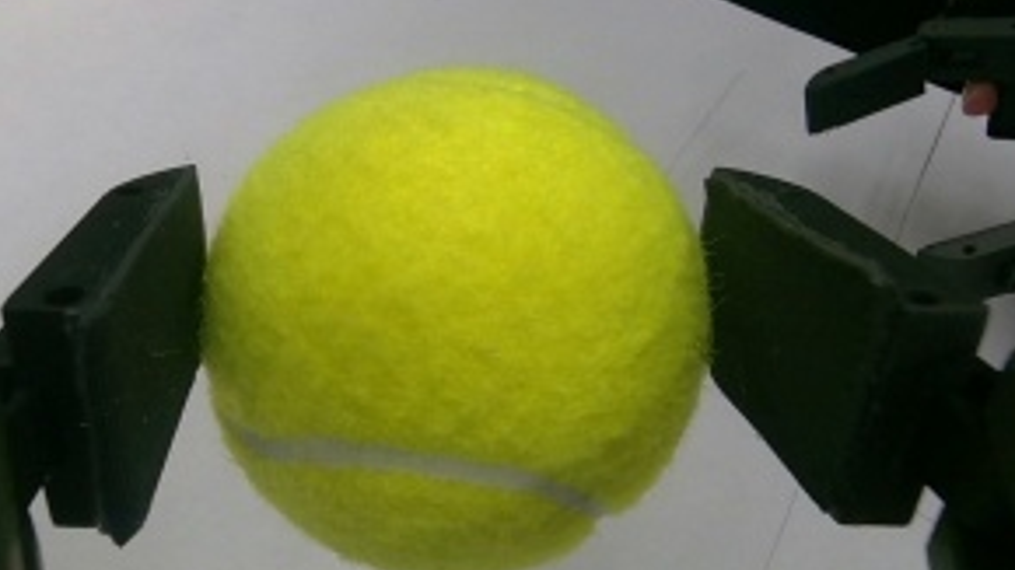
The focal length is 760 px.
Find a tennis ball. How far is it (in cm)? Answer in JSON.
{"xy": [456, 326], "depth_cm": 6.8}
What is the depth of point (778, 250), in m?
0.087
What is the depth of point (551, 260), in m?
0.070
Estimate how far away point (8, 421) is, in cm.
7.0
